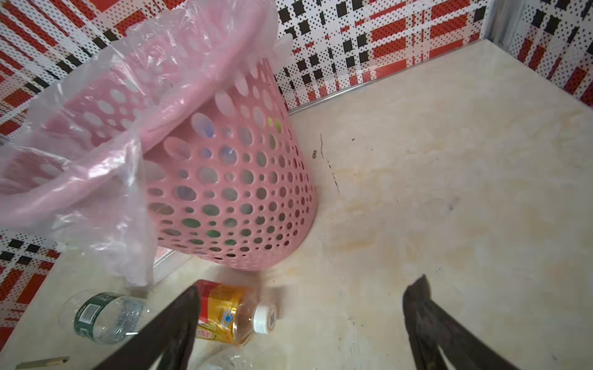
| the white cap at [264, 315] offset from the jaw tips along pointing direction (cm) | 9 |
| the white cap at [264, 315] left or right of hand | left |
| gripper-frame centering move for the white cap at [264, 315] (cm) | 4 to the left, then 16 down |
